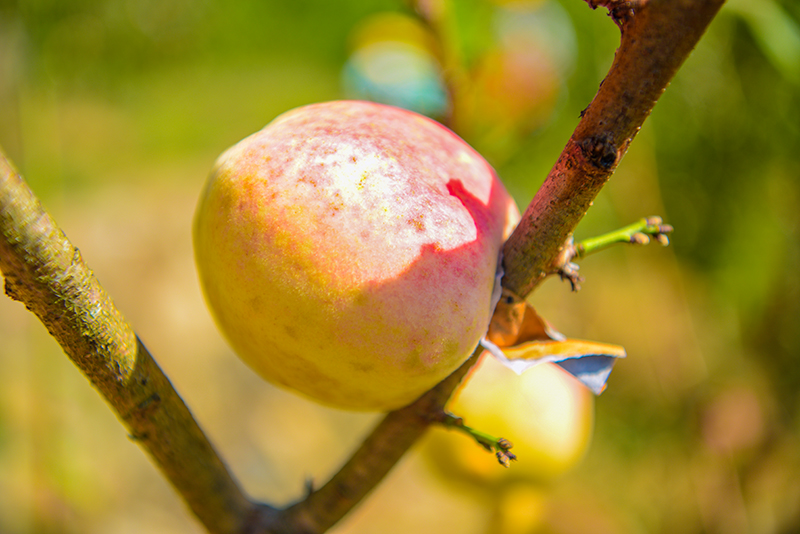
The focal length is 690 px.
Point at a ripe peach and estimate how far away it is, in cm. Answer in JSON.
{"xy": [353, 251], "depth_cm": 13.6}
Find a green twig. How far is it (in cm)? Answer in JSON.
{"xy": [605, 242], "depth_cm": 15.3}
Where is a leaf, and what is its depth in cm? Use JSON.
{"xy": [545, 345], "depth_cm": 15.3}
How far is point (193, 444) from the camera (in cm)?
15.3
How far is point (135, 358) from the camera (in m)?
0.137
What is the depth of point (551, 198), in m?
0.137
